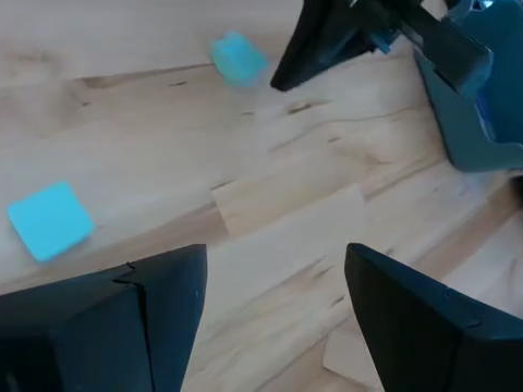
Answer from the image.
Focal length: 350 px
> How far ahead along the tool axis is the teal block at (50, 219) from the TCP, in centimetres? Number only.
5.6
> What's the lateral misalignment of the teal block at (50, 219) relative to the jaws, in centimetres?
10.2 to the left
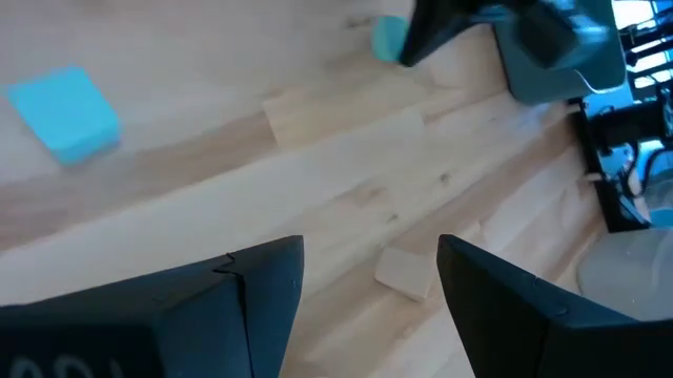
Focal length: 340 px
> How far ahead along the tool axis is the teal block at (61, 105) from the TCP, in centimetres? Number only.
4.9
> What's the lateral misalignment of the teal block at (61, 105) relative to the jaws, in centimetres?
12.8 to the left
